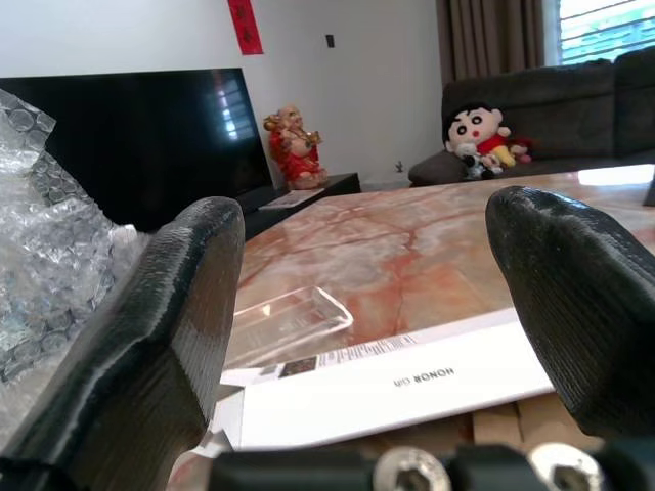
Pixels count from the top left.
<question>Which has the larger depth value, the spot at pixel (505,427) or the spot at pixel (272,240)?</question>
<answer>Looks like the spot at pixel (272,240).</answer>
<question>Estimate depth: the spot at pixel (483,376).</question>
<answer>Its depth is about 252 millimeters.</answer>
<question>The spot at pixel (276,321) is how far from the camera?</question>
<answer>Around 443 millimeters.</answer>
